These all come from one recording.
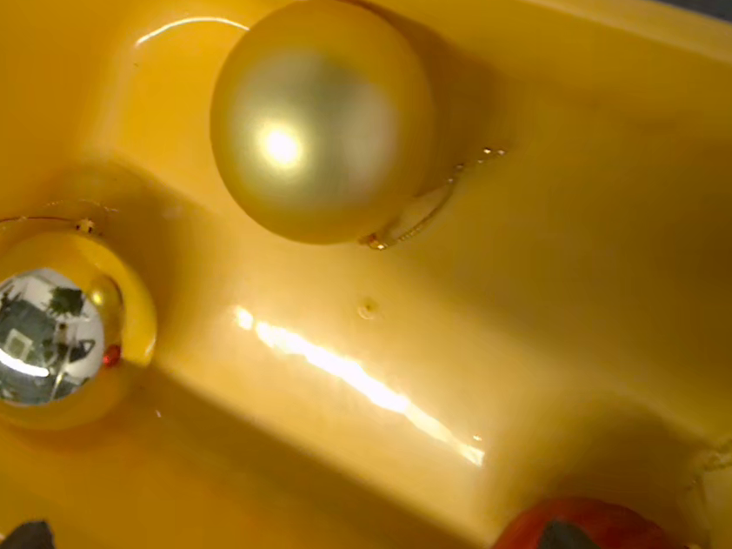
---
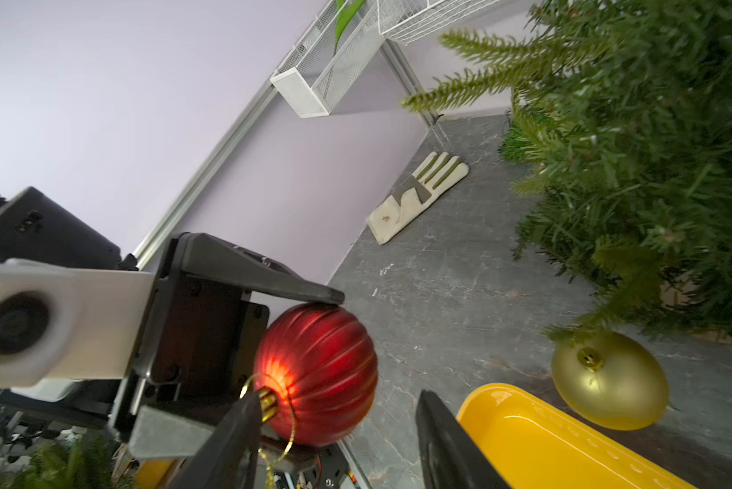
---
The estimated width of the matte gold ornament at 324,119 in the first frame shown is 55 mm.
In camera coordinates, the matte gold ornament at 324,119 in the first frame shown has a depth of 136 mm.
